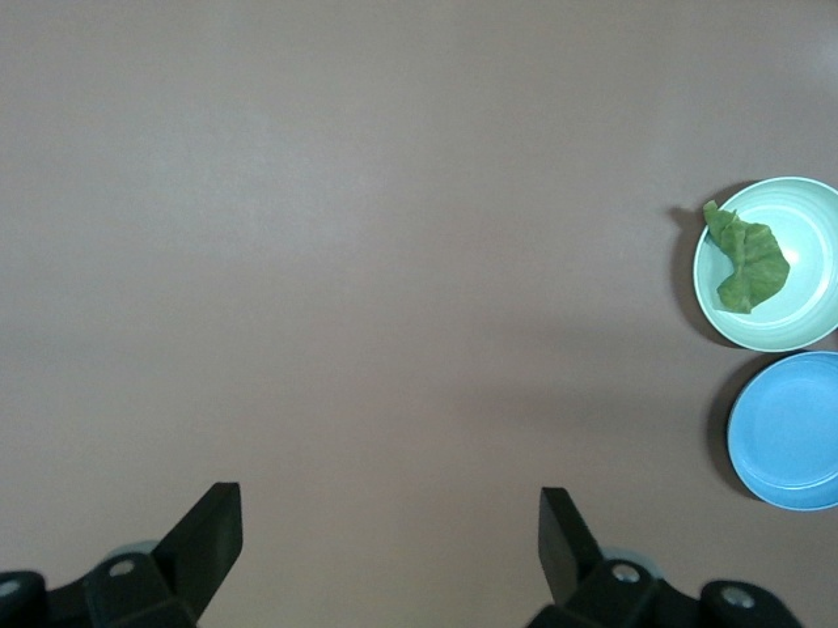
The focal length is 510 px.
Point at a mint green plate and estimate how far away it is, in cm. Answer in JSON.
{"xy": [795, 206], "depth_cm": 57.5}
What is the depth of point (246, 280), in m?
0.602
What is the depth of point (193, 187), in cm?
58.8
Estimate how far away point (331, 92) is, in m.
0.575
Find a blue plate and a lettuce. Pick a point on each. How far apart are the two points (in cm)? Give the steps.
Blue plate: pixel (783, 418), depth ~ 61.3 cm
Lettuce: pixel (749, 242), depth ~ 57.3 cm
Difference in the image plane ~ 21.9 cm
Depth difference = 61.3 - 57.3 = 4.0 cm
Straight-line distance = sqrt(difference in the image plane**2 + depth difference**2) = sqrt(21.9**2 + 4.0**2) = 22.3 cm
